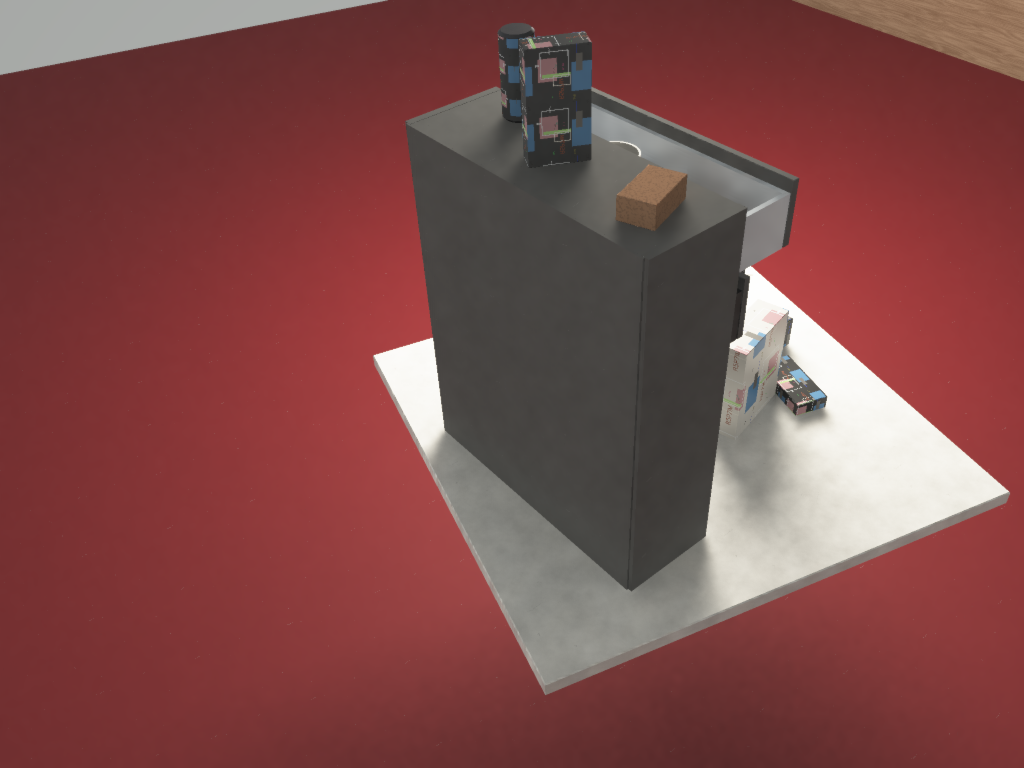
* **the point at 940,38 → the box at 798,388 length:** 12.5 ft.
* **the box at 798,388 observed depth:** 6.2 ft.
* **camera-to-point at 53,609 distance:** 8.2 ft.
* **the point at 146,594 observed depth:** 8.3 ft.
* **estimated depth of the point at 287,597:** 8.2 ft.
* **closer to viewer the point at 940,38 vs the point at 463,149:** The point at 463,149.
